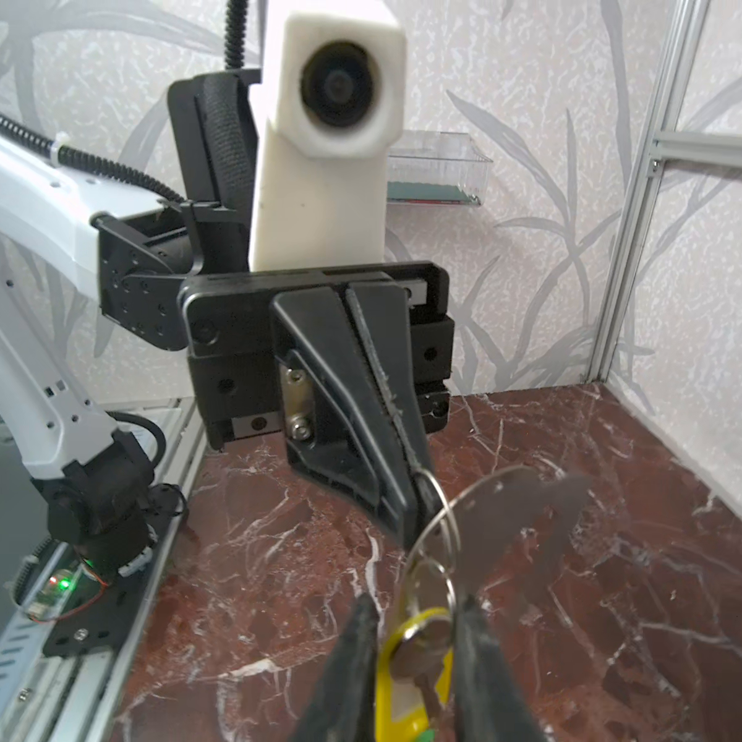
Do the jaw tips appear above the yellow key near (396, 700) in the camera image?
Yes.
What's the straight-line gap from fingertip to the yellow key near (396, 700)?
The yellow key near (396, 700) is 2.0 centimetres away.
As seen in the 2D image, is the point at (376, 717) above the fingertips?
No.
